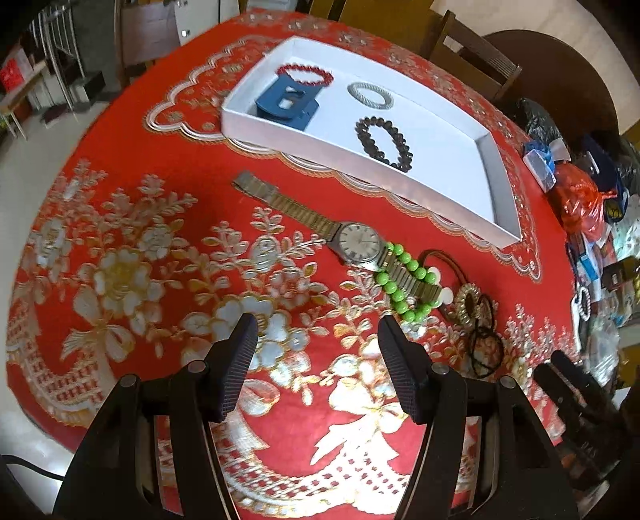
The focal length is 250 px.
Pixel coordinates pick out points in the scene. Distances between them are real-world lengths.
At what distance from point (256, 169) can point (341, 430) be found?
0.690 feet

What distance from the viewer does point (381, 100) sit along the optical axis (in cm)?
26.6

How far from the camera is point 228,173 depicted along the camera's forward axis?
181 mm

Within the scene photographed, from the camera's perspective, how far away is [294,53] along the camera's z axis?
0.832 feet

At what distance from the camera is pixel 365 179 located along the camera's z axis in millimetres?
209

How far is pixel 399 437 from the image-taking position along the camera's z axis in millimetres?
150

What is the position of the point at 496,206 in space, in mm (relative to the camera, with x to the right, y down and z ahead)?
(242, -74, 262)

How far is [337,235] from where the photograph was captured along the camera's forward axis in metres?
0.181

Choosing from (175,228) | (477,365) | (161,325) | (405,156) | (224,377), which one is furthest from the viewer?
(405,156)

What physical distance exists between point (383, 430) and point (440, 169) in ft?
0.895

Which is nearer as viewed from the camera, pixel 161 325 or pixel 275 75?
pixel 161 325

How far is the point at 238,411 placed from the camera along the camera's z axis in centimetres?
13.2

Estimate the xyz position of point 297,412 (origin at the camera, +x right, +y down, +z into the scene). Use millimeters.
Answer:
(-13, 100, 141)

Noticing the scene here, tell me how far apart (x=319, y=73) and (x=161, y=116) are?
0.199 m

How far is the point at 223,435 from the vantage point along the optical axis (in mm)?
123

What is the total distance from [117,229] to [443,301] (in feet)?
0.892

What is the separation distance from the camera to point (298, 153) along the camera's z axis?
0.645ft

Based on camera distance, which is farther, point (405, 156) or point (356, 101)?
point (356, 101)

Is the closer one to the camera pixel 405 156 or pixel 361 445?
pixel 361 445

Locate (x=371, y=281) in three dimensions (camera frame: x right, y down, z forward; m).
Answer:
(0.041, 0.015, 0.183)

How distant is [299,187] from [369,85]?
8.18 inches

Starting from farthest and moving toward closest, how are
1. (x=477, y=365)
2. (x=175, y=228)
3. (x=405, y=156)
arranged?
(x=405, y=156)
(x=477, y=365)
(x=175, y=228)

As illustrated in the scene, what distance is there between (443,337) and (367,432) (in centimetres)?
10.2
